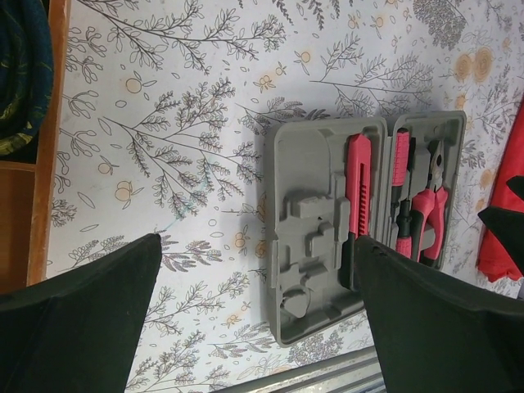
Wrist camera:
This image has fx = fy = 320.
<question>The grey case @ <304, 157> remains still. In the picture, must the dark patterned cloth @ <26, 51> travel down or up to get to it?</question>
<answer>Down.</answer>
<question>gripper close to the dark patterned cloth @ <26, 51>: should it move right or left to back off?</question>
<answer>Right.</answer>
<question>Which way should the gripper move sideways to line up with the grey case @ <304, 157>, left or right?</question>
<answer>Right.</answer>
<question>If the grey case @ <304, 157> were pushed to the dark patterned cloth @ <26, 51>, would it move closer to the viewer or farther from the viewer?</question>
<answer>Closer.</answer>
